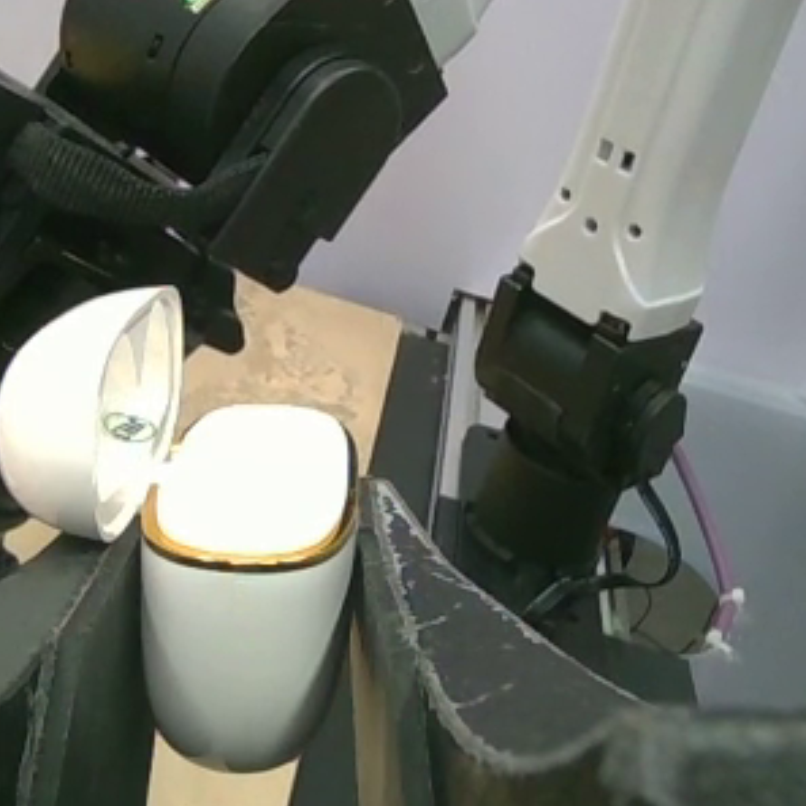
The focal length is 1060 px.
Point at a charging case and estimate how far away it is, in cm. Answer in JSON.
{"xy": [240, 506], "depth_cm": 11.0}
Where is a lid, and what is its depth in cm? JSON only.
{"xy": [85, 421], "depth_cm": 10.3}
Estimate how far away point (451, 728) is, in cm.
6.5
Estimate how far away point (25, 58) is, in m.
0.762
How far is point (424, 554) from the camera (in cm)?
11.1
